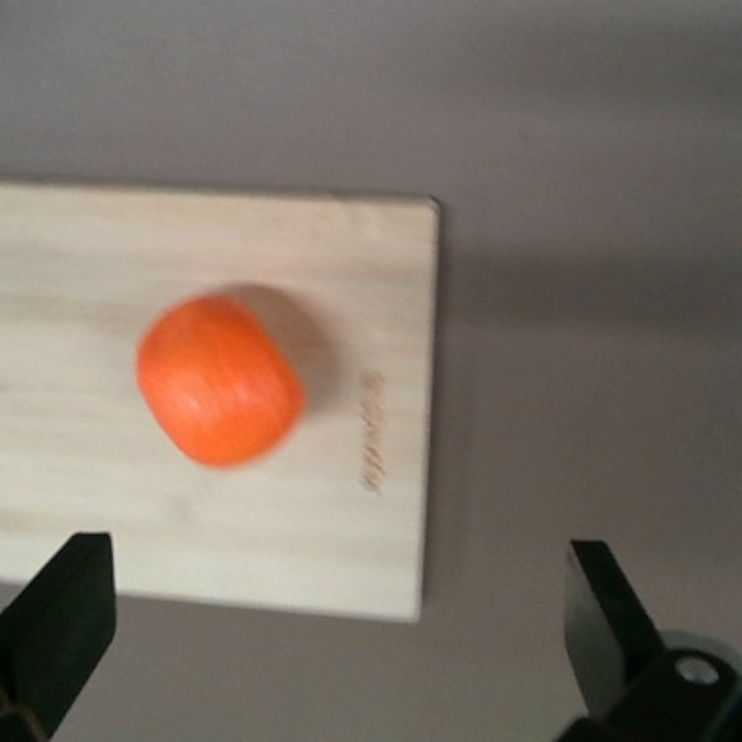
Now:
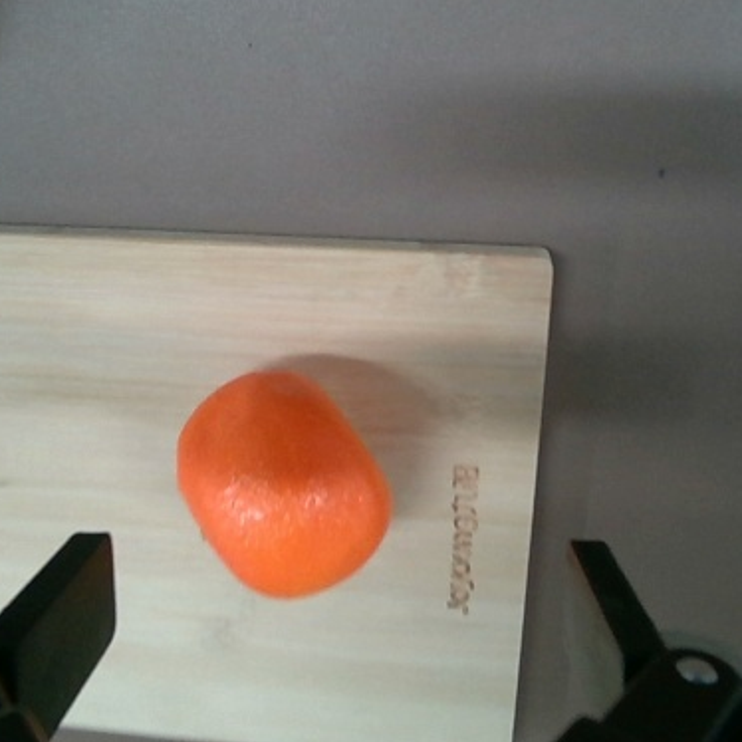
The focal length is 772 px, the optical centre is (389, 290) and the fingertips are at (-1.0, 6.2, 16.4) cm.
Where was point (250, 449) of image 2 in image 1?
[191, 357]
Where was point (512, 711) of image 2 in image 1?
[418, 572]
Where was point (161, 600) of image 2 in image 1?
[133, 482]
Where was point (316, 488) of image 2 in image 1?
[241, 387]
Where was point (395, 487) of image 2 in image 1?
[315, 389]
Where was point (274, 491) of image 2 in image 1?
[211, 390]
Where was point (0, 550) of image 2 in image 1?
[1, 443]
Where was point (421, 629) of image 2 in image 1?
[340, 505]
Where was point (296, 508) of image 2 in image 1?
[228, 404]
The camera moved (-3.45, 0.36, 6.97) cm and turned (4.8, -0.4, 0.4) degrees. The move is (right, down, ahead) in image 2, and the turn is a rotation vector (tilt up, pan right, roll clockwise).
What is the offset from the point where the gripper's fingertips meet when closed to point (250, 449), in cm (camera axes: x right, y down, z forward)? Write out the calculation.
Match in image 1: (191, 357)
Lens distortion: small
Corrected for the turn = (191, 357) rotated by (-4.8, 0.4, -0.4) degrees = (195, 424)
Shift in x = 195 - 250 = -55 px
Pixels from centre = 195 - 389 = -194 px
Depth = (focal length · move right - pixels from centre · move ahead) / shift = (772 · (-3.45) - (-194) · 6.97) / (-55) = (-2663.4 - (-1352.18)) / (-55) = -1311.22 / (-55) = 23.8 cm
Right of the camera = (x - centre x) · depth / focal length = (250 - 389) · 23.8 / 772 = -4.3 cm
Down from the camera = (y - centre y) · depth / focal length = (449 - 290) · 23.8 / 772 = 4.9 cm
From the fingertips = (right, down, depth) - fingertips = (-4.3, 4.9, 23.8) - (-1.0, 6.2, 16.4) = (-3.3, -1.3, 7.4) cm
Would closing now pinch that exact spot? no
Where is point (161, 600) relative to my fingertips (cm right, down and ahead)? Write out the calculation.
Match in image 1: (133, 482)
Lens distortion: small
Corrected for the turn = (133, 482) rotated by (-4.8, 0.4, -0.4) degrees = (134, 554)
Shift in y = 554 - 600 = -46 px
Pixels from centre = 554 - 290 = 264 px
Depth = (focal length · move down - pixels from centre · move ahead) / shift = (772 · 0.36 - 264 · 6.97) / (-46) = (277.92 - 1840.08) / (-46) = -1562.16 / (-46) = 34.0 cm
Right of the camera = (x - centre x) · depth / focal length = (161 - 389) · 34.0 / 772 = -10.0 cm
Down from the camera = (y - centre y) · depth / focal length = (600 - 290) · 34.0 / 772 = 13.7 cm
From the fingertips = (right, down, depth) - fingertips = (-10.0, 13.7, 34.0) - (-1.0, 6.2, 16.4) = (-9.0, 7.5, 17.6) cm
Would closing now pinch that exact spot? no
